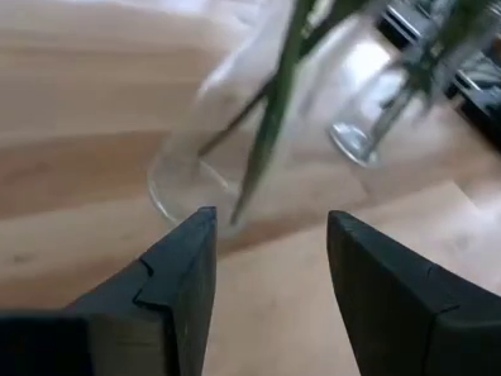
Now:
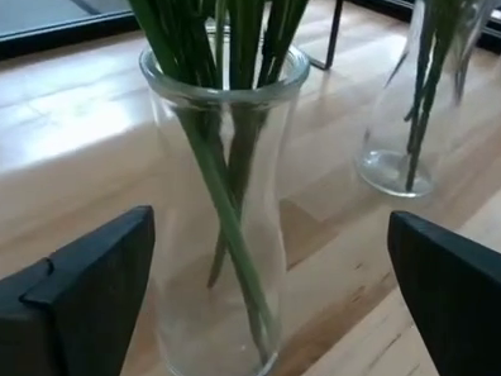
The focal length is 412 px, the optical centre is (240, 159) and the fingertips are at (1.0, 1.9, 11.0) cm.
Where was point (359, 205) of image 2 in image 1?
[325, 155]
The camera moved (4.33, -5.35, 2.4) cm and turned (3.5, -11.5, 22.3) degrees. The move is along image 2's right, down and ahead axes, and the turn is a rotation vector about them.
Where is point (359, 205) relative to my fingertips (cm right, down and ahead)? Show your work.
Match in image 1: (325, 155)
Lens distortion: small
Without the rotation = (325, 155) rotated by (-3.5, 11.5, -22.3) degrees = (410, 130)
Shift in y = 130 - 205 = -75 px
Pixels from centre = 130 - 159 = -29 px
Depth = (focal length × move down - pixels from centre × move ahead) / shift = (412 × (-5.35) - (-29) × 2.4) / (-75) = (-2204.2 - (-69.6)) / (-75) = -2134.6 / (-75) = 28.5 cm
Right of the camera = (x - centre x) × depth / focal length = (359 - 240) × 28.5 / 412 = 8.2 cm
Down from the camera = (y - centre y) × depth / focal length = (205 - 159) × 28.5 / 412 = 3.2 cm
From the fingertips = (right, down, depth) - fingertips = (8.2, 3.2, 28.5) - (1.0, 1.9, 11.0) = (7.2, 1.3, 17.5) cm
Between the fingers? no
